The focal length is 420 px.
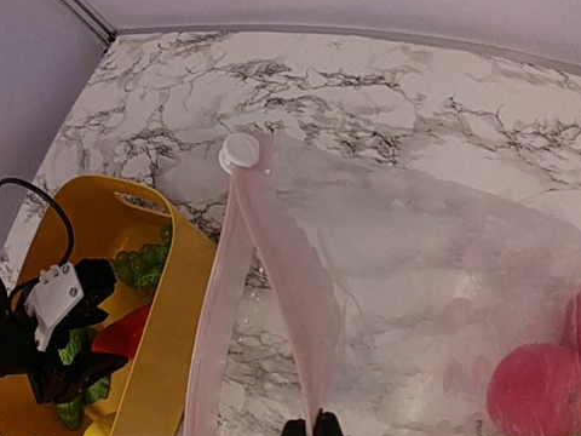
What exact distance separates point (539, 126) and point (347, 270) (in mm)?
242

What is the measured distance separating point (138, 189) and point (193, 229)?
6.8 cm

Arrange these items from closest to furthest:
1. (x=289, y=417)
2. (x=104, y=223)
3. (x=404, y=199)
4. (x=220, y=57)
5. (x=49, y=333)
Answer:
(x=49, y=333)
(x=289, y=417)
(x=404, y=199)
(x=104, y=223)
(x=220, y=57)

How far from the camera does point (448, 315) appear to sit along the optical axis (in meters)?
0.335

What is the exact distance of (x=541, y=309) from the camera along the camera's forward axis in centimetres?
29.8

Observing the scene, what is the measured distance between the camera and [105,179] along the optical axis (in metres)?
0.398

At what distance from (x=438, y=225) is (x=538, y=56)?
9.26 inches

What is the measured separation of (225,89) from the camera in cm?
53.9

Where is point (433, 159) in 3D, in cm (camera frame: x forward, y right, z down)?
(39.3, 14.1, -5.8)

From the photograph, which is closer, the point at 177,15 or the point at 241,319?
the point at 241,319

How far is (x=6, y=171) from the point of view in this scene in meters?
0.663

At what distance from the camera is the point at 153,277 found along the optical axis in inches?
15.94

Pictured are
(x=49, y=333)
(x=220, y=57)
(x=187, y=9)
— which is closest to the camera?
(x=49, y=333)

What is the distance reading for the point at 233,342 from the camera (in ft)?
1.318

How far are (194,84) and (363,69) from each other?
0.247m

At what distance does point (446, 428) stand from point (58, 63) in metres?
0.861

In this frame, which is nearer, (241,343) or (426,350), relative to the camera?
(426,350)

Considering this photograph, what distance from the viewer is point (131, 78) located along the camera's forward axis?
0.643 meters

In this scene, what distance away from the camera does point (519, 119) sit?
371 mm

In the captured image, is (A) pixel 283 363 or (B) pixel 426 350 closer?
(B) pixel 426 350

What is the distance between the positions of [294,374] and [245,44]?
0.443 metres

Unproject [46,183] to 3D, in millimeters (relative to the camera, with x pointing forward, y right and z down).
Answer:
(637, -422, -61)

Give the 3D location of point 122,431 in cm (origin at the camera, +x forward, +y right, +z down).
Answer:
(29.4, -13.9, 17.5)
